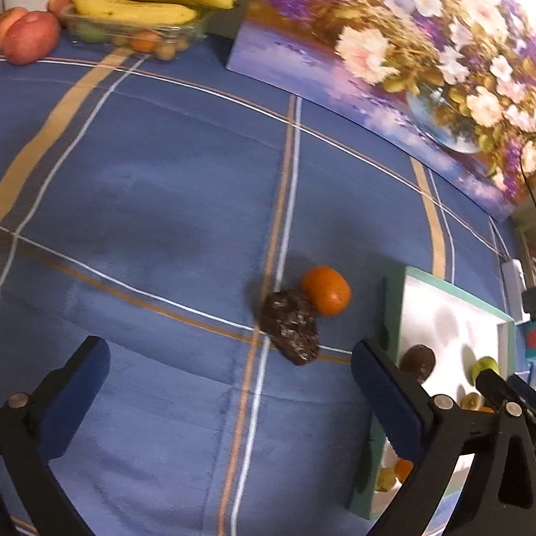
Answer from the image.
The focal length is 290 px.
The dark wrinkled fruit at (287,318) width?
(1) 0.024 meters
(2) 0.037 meters
Answer: (2) 0.037 meters
Could you figure out which of the peach at (32,37) and the dark wrinkled fruit at (287,318) is farther away?
(1) the peach
(2) the dark wrinkled fruit
Answer: (1) the peach
What's the 3D distance the peach at (32,37) to the dark wrinkled fruit at (287,318)?
(1) 0.679 meters
(2) 0.400 meters
Answer: (2) 0.400 meters
